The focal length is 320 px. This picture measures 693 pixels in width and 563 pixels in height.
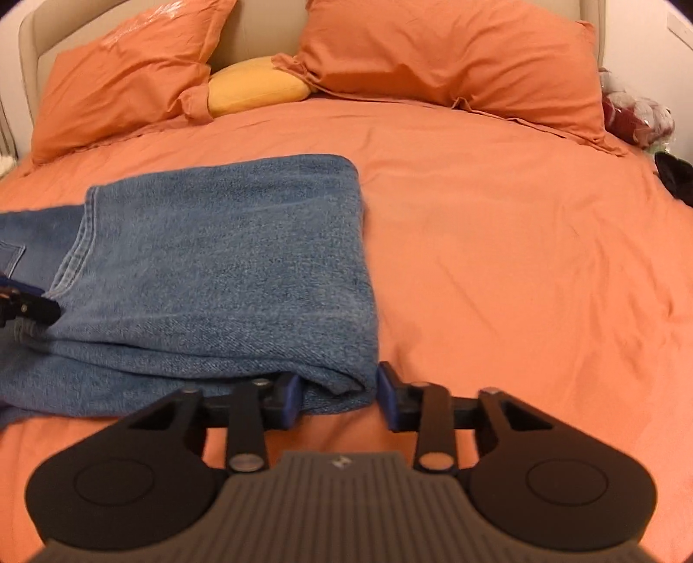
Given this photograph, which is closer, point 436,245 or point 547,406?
point 547,406

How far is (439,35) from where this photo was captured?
1.276 ft

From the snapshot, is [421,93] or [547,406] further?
[421,93]

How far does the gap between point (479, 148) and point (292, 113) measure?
28.6cm

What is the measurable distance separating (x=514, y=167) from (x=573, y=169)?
10.8 centimetres

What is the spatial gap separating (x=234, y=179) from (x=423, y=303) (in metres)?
0.152

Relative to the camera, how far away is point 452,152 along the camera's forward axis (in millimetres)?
333

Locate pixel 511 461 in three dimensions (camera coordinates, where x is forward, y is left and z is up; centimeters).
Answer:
(5.2, -3.3, -3.4)

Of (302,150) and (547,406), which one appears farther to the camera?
(302,150)

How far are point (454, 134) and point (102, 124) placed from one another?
0.682 metres

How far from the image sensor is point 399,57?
41.8 centimetres

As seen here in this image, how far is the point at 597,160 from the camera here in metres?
0.355

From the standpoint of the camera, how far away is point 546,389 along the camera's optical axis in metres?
0.147

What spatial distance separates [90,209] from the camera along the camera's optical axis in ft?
0.636

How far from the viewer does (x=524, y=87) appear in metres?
0.399

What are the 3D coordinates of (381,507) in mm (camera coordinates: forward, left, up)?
(43, -5, -35)

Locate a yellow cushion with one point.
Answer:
(256, 85)

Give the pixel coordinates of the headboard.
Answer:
(256,39)

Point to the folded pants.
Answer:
(225, 269)

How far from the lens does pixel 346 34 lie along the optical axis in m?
0.424

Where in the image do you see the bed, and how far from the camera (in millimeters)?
(519, 259), 215 millimeters
